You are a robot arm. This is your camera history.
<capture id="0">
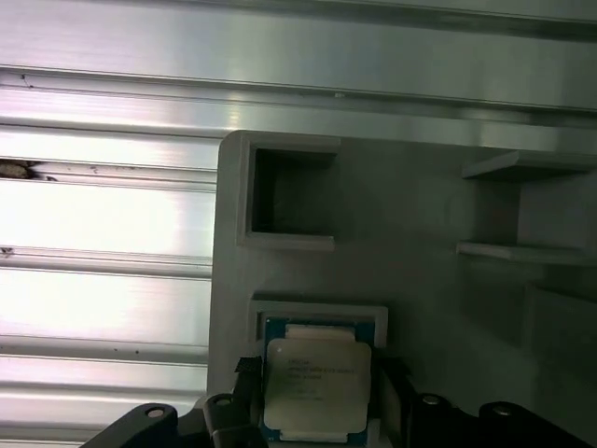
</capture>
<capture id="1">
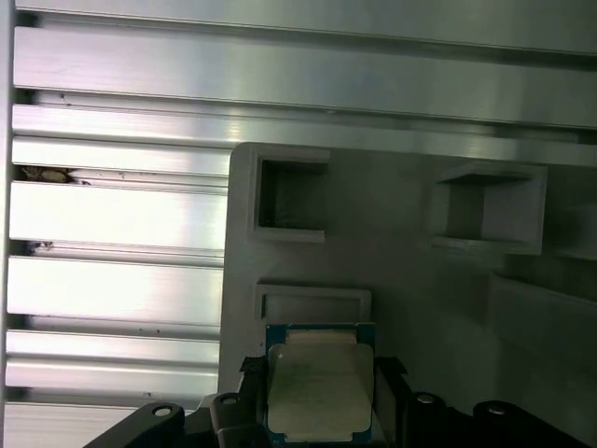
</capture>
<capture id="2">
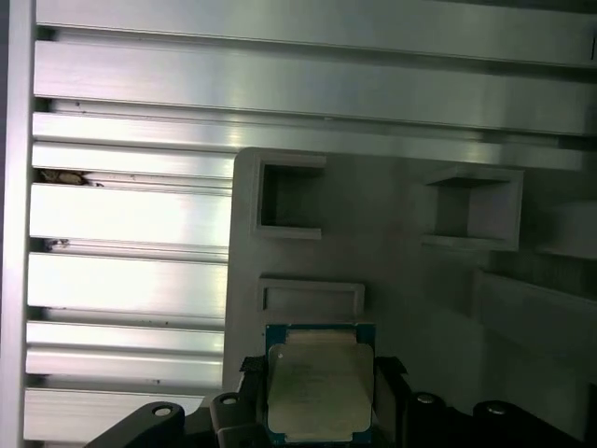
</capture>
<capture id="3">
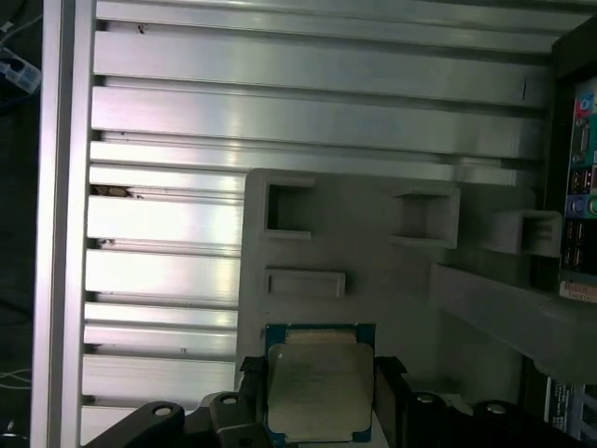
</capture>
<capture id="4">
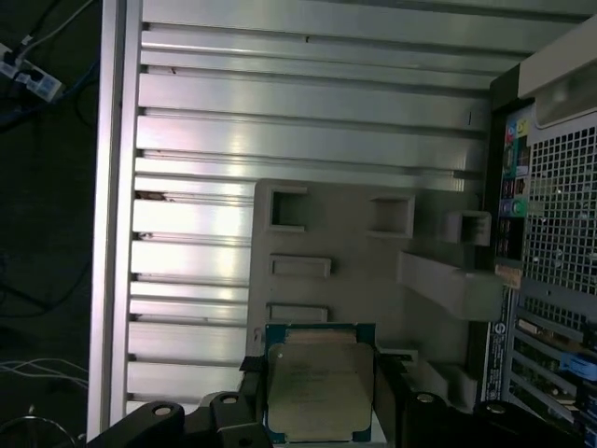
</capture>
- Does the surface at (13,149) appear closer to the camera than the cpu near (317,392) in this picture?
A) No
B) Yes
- A
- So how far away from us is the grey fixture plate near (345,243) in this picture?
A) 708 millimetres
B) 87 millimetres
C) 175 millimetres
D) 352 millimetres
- D
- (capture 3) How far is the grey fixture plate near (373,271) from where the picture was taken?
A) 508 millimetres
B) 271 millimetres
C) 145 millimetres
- B
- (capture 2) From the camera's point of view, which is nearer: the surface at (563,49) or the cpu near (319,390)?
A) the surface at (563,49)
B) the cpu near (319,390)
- B
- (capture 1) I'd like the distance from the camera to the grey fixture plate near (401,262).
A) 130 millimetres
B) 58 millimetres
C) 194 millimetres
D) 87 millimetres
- C
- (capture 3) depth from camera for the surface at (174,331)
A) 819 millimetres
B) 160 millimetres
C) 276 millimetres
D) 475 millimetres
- C
